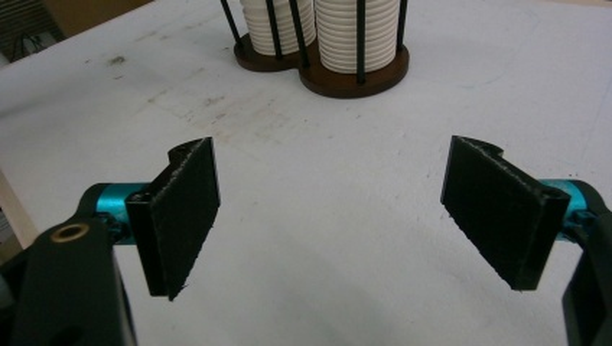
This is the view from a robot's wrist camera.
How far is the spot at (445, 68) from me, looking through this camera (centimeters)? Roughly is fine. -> 29 cm
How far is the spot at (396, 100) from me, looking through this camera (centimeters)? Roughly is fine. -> 27 cm
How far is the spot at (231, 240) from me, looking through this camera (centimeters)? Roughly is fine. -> 20 cm
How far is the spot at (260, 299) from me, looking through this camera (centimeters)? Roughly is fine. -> 17 cm
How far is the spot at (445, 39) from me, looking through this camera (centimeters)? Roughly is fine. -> 32 cm
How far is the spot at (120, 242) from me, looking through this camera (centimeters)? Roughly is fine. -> 8 cm
